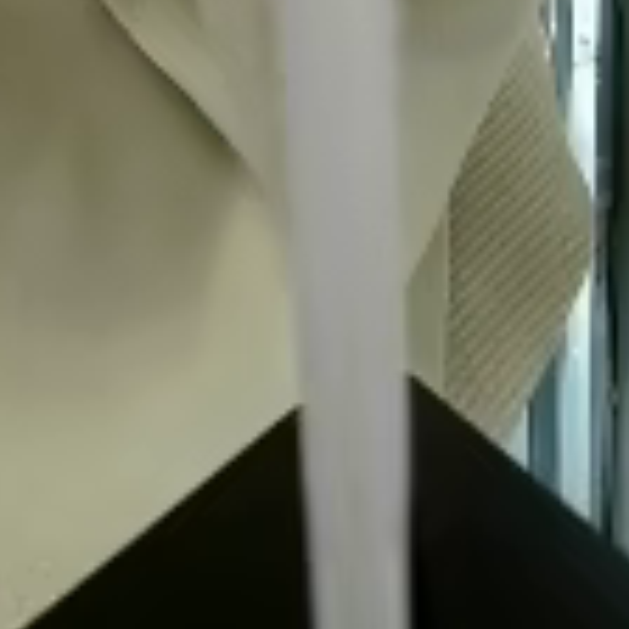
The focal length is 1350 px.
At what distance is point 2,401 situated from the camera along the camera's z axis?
0.933 feet

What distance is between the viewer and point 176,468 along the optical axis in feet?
0.971

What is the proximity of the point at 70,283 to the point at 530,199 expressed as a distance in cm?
10.7

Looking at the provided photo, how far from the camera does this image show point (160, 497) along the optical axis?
0.295 m

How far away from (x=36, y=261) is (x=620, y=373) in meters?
0.149

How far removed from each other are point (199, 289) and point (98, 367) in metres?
0.028

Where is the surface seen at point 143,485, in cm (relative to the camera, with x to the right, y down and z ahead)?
(-3.7, 3.7, 29.4)

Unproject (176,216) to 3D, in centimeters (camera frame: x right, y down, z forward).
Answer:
(-3.0, -2.2, 29.7)

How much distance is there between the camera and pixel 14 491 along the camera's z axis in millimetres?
285

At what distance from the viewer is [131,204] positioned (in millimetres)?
294

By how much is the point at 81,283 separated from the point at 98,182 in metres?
0.022

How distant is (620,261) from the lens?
34.1 centimetres

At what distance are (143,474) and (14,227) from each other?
0.060 m

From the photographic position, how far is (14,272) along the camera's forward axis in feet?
0.937

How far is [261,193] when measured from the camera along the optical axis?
0.997 ft

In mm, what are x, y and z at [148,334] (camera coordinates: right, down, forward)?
(-36, 4, 295)

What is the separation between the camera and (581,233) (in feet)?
1.043

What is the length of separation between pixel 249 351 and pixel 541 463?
8.7 centimetres
